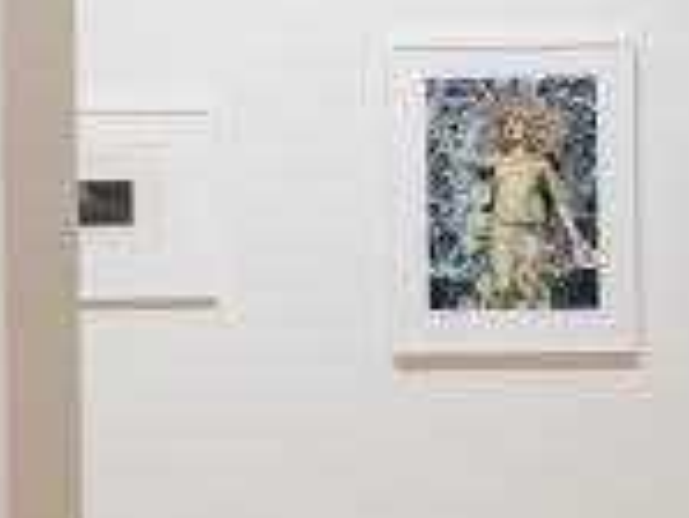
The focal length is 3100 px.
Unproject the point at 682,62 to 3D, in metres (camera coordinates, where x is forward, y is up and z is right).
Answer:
(13.84, 0.88, 1.51)

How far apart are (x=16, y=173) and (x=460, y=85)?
7844mm

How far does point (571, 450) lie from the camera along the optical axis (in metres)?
14.0

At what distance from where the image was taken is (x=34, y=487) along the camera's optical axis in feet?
21.3

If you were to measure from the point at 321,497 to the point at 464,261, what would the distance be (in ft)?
4.12

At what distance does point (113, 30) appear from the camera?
14.2 meters

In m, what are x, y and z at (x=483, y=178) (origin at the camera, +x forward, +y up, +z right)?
(14.03, 0.37, 0.63)

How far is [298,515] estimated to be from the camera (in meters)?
14.1

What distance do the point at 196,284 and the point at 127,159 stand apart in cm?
65

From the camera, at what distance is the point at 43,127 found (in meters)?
6.62

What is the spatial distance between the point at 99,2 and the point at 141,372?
66.8 inches

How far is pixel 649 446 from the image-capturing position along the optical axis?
1393 cm

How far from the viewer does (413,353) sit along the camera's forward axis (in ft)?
46.0

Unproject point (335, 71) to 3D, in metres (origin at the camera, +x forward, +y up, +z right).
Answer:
(14.07, 0.85, -0.04)

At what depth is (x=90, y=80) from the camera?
14163 millimetres

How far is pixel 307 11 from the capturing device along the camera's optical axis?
14058mm

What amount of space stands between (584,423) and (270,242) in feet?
5.40

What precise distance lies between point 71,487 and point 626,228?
7.14m
